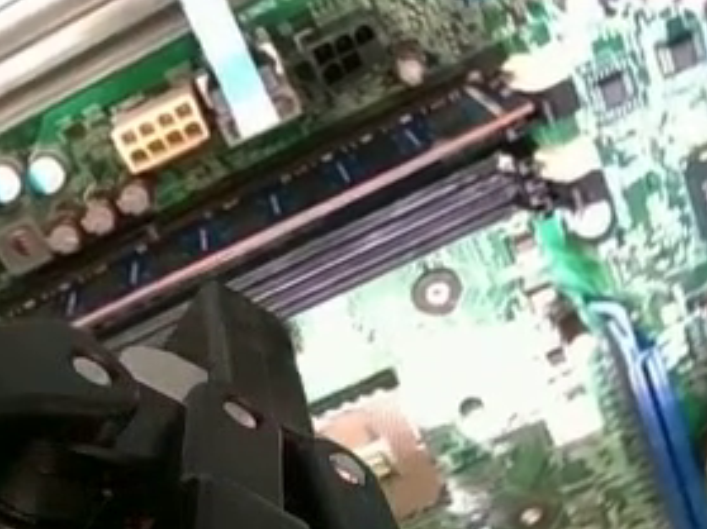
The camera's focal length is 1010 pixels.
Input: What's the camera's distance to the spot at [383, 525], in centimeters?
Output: I'd estimate 11.7 centimeters.
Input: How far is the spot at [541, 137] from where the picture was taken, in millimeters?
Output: 229 millimeters or so.
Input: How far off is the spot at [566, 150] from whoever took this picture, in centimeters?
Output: It's roughly 22.2 centimeters from the lens.
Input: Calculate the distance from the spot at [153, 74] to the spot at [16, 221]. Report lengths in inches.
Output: About 1.7 inches apart.
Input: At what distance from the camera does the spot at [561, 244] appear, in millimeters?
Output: Close to 249 millimeters.
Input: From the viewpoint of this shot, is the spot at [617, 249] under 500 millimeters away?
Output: Yes
